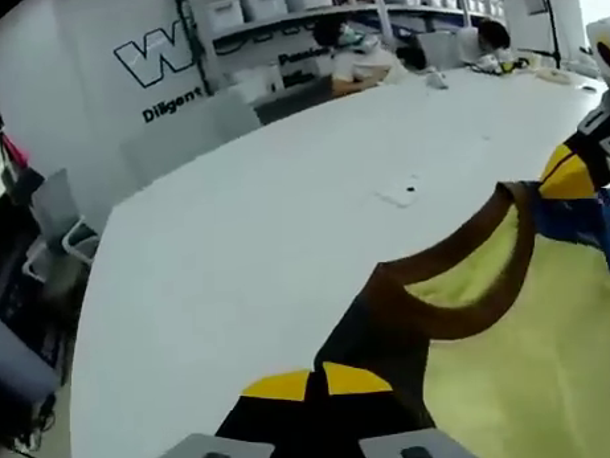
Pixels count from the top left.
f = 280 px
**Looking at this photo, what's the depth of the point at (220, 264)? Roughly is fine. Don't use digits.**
thirty-one centimetres

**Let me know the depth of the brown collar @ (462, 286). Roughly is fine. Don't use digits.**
fifteen centimetres

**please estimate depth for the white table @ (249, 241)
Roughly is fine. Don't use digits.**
thirty-three centimetres

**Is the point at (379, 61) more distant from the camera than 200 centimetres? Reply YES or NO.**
NO

